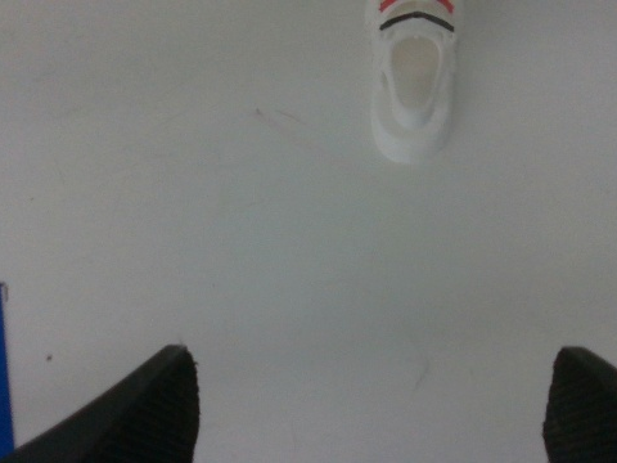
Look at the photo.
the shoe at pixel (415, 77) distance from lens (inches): 13.8
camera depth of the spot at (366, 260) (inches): 13.4
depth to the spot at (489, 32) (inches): 14.0
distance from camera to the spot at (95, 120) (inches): 14.9
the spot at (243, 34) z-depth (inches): 14.8
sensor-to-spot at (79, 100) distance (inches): 15.0
